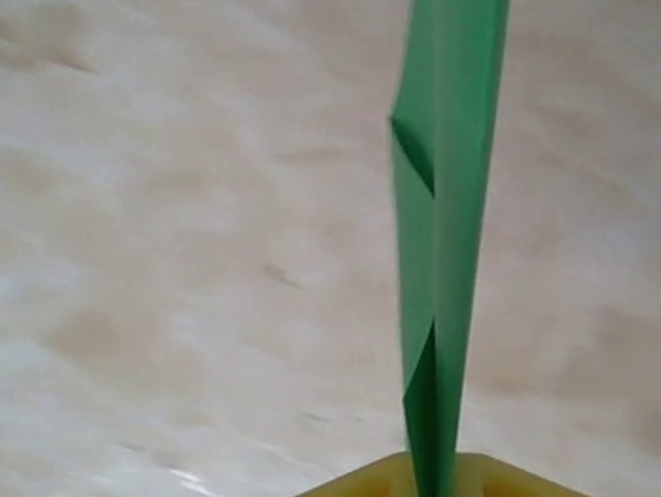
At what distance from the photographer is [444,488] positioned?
7.6 centimetres

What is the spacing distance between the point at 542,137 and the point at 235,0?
0.413 ft

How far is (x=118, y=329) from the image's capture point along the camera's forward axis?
297mm

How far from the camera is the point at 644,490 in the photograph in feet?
0.870

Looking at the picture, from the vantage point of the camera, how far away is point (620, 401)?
0.265 metres

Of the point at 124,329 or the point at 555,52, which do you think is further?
the point at 124,329

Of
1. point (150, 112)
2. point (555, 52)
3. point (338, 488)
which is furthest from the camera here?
point (150, 112)

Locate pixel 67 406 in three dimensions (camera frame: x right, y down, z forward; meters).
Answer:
(-0.098, 0.060, 0.302)

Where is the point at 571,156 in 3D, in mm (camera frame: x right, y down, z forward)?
(88, -34, 264)

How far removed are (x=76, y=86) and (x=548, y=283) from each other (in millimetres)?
193

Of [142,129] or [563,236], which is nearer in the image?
[563,236]

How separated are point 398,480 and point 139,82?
239mm

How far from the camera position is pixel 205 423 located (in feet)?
0.961

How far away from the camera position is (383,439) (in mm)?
281

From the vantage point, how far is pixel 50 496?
0.305m

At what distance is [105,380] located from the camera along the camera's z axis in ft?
0.980

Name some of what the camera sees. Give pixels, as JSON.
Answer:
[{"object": "green paper", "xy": [464, 29]}]

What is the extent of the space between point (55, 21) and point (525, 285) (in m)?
0.204
